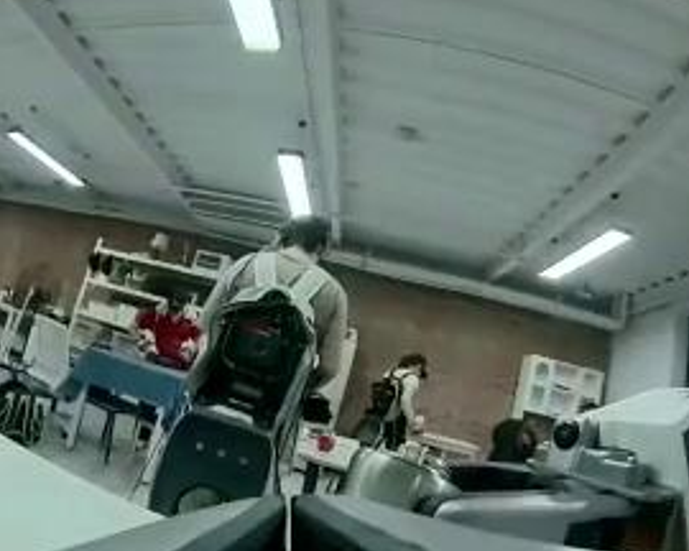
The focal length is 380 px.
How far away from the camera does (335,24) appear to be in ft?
6.343

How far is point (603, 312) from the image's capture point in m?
4.440

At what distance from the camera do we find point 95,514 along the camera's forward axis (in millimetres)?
414

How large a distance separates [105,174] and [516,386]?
5.609 m

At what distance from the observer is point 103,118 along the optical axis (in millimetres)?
3243

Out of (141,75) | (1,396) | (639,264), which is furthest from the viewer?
(639,264)

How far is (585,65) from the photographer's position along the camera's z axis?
1.851m

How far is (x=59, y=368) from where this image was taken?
236.7 cm

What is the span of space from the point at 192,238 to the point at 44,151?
1.990 m

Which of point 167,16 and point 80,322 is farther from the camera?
point 80,322

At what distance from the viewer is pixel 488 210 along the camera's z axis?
11.905 feet

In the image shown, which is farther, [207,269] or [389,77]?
[207,269]

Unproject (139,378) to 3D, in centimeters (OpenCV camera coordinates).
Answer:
(-143.0, 72.0, 239.0)

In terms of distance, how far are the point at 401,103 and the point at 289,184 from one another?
1146mm

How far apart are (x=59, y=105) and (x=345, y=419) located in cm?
452.3

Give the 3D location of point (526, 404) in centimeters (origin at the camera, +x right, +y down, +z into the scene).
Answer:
(215.8, 145.7, 423.8)

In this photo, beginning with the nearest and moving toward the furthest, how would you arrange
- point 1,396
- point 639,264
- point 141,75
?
point 1,396 < point 141,75 < point 639,264

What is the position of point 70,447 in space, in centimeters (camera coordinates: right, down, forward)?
(-192.9, 122.2, 215.1)

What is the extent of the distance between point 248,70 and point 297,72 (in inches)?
13.67

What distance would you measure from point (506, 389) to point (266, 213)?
3439 millimetres

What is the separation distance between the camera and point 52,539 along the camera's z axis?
0.314 meters

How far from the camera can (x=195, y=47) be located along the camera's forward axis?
2.309 meters

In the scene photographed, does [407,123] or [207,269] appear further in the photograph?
[207,269]
